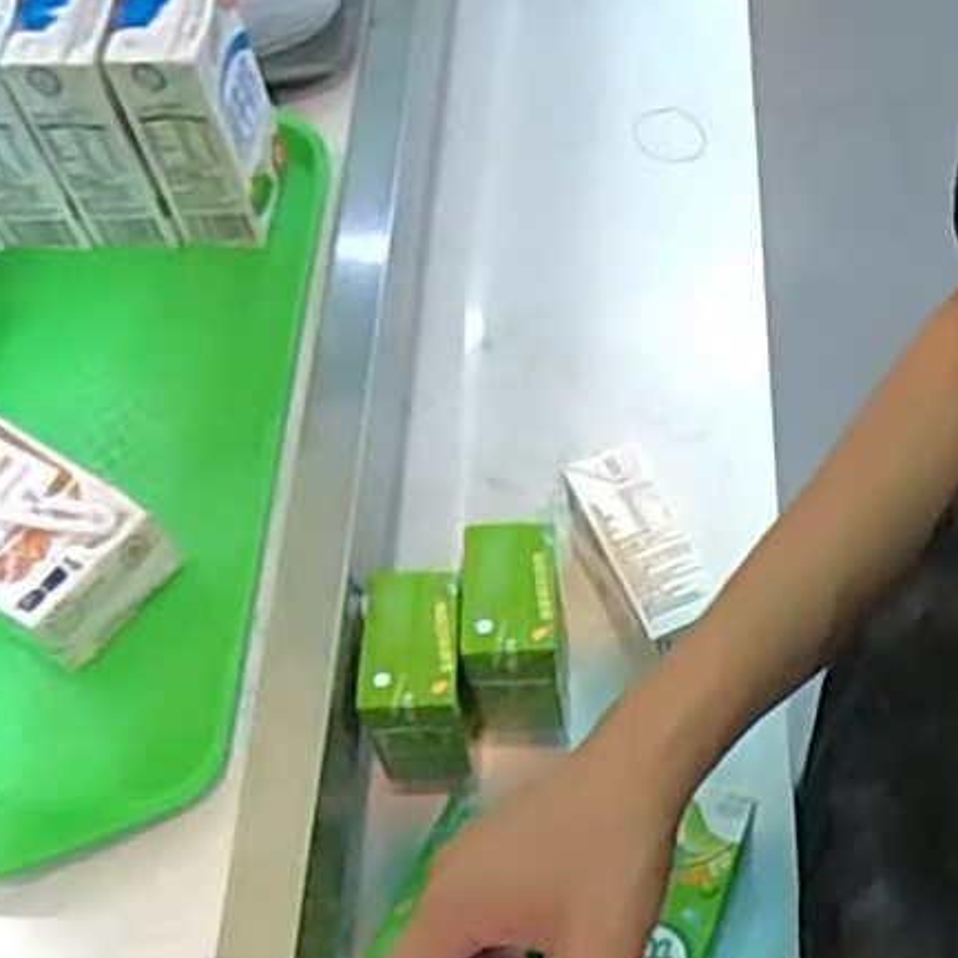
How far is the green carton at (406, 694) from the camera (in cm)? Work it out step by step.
Edges: (396, 570), (417, 793)
True span ≈ 10.1 cm
Apparent span = √((417 - 396)² + (793 - 570)²) = 224 px
Focal length ≈ 1260 px
Depth = focal length · true span / apparent span = 1260 · 10.1 / 224 = 56.8 cm
